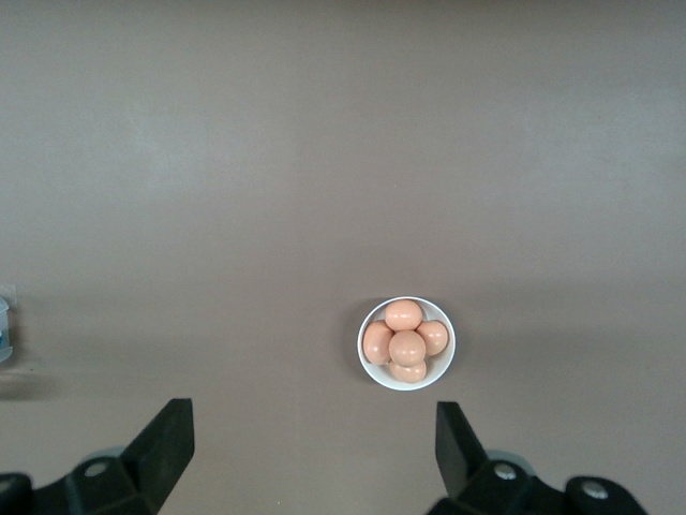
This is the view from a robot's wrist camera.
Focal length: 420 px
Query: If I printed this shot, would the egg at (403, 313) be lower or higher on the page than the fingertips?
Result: higher
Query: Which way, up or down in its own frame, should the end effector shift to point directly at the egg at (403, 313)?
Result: down
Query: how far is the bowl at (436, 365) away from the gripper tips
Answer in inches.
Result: 15.0 inches
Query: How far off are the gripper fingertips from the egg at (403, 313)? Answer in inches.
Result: 13.5 inches
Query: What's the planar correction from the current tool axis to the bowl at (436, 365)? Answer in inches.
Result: right 5.0 inches; down 4.4 inches
